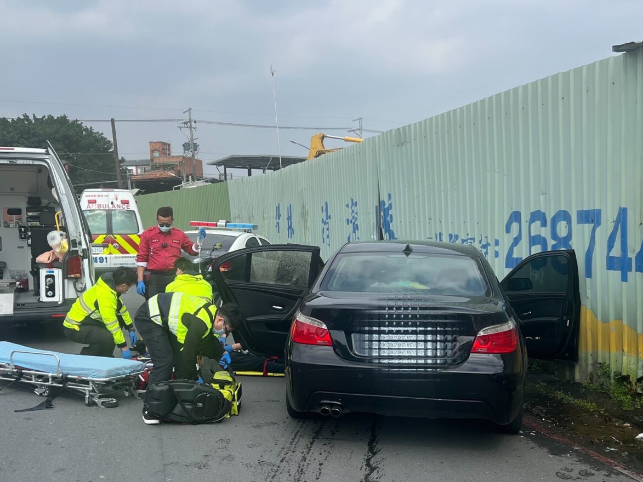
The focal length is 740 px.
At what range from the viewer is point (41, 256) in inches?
357

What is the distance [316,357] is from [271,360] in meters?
2.95

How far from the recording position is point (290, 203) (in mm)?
17074

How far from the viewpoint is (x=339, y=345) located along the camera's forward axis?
505cm

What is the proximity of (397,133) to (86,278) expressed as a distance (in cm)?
497

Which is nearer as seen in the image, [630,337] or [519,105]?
[630,337]

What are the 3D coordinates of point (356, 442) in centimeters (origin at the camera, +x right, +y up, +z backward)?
(26, -151, -543)

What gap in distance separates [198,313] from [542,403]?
319 cm

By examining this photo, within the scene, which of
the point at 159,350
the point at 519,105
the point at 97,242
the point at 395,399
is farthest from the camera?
the point at 97,242

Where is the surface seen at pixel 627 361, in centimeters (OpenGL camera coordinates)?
(267, -105, -641)

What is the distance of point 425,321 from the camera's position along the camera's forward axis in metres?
4.97

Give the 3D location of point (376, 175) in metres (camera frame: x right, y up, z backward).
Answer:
(0.89, 1.04, -11.99)

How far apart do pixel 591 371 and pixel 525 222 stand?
1773 mm

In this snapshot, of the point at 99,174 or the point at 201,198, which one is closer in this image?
the point at 201,198

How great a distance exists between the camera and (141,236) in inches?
392

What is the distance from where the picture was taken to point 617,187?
258 inches

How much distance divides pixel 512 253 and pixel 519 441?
3.09 m

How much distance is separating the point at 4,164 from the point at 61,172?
2.73 feet

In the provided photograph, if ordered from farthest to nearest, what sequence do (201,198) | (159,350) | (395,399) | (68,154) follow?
1. (68,154)
2. (201,198)
3. (159,350)
4. (395,399)

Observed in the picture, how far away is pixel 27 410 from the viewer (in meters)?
6.33

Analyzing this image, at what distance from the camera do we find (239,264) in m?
7.74

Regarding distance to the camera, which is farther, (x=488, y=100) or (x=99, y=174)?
(x=99, y=174)

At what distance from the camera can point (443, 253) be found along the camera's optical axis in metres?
6.02
